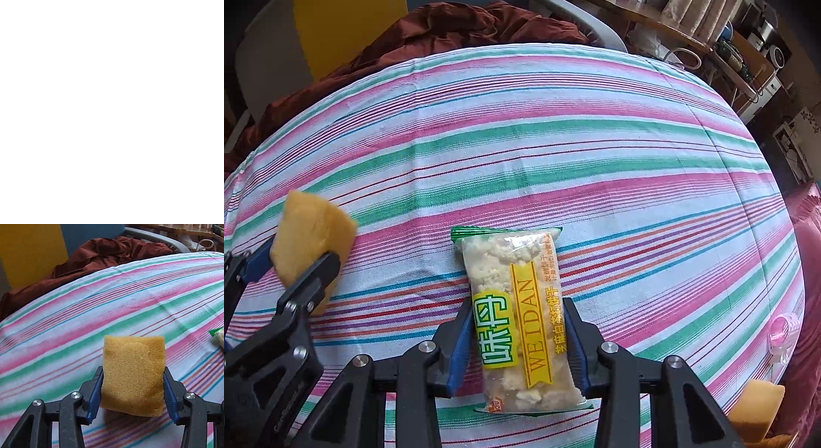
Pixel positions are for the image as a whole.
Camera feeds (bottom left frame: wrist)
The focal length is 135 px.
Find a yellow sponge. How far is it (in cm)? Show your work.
Location: (133, 373)
Endpoints: (103, 375), (163, 376)
Apparent size = sqrt((163 - 103)^2 + (376 - 375)^2) = 60 px
Physical size ≈ 4.7 cm
Depth = focal length * physical size / apparent size = 135 * 4.7 / 60 = 10.6 cm
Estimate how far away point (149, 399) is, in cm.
9.6
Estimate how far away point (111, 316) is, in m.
0.183
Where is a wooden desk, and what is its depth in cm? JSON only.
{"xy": [177, 226], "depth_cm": 64.4}
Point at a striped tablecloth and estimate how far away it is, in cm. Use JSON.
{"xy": [111, 303], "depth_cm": 20.0}
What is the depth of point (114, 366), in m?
0.105
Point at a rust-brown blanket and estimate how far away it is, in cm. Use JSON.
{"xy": [106, 254], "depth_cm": 39.2}
